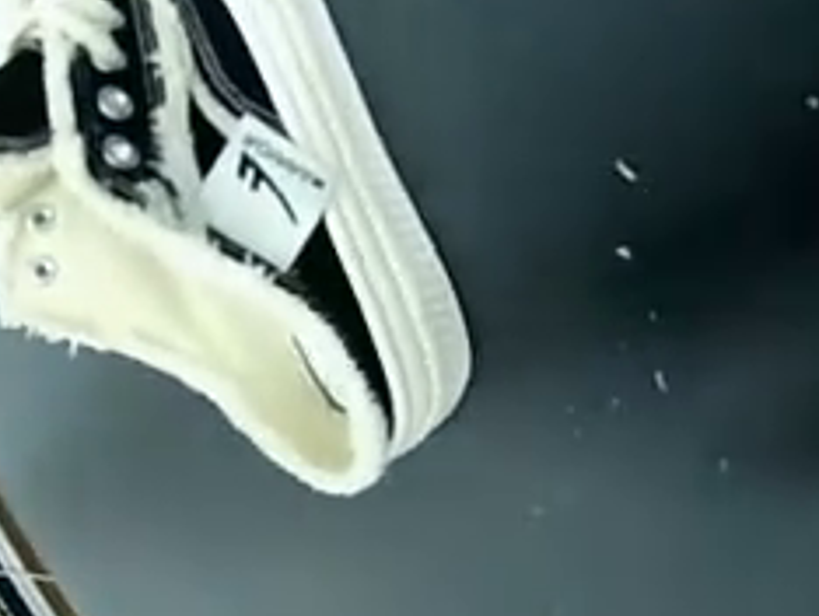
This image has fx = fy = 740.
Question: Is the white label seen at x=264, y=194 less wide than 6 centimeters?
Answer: Yes

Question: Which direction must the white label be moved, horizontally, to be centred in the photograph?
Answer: right

